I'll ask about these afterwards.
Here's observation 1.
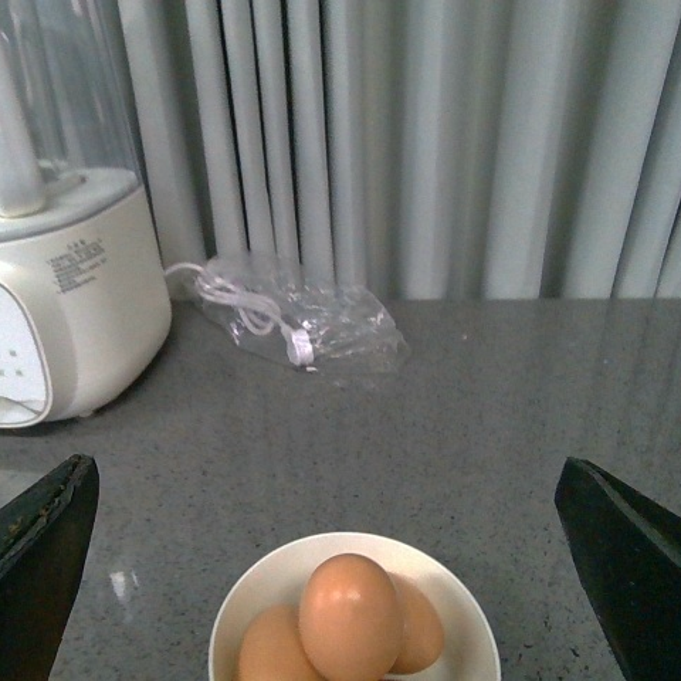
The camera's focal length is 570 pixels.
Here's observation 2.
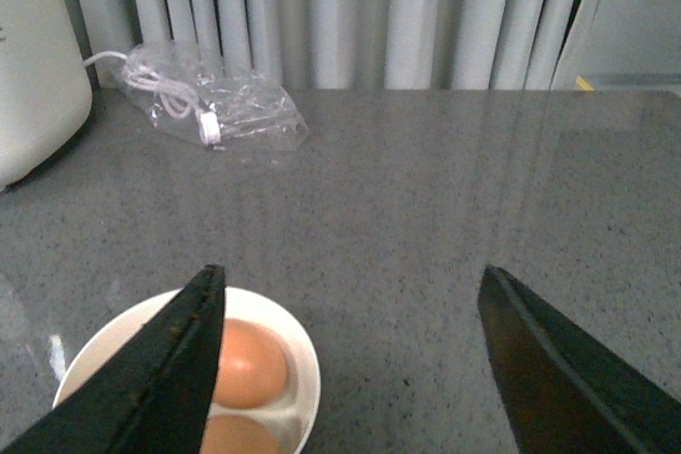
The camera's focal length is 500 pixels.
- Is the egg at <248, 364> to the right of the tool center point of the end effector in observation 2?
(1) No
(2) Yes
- 1
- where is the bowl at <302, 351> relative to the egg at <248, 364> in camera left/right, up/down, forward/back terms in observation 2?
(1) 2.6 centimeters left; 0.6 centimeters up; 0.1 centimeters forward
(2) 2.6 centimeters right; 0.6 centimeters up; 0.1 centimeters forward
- 2
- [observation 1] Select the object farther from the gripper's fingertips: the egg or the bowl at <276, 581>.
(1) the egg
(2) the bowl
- 2
